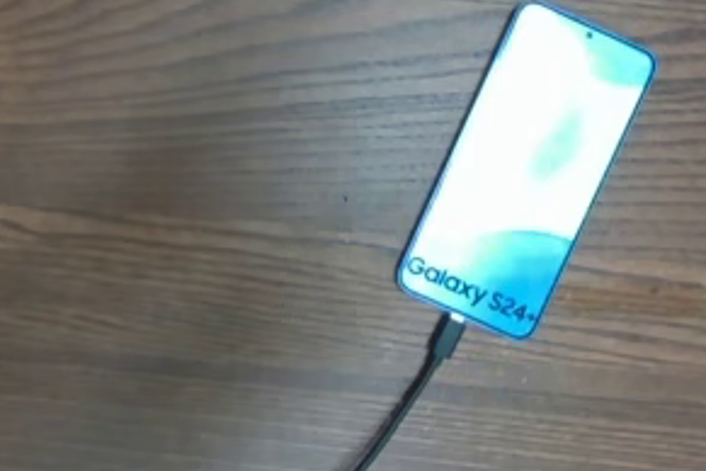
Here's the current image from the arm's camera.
In the real world, how long is the phone?
Answer:
around 0.157 m
Ignore everything else; how wide is the phone?
Answer:
around 0.073 m
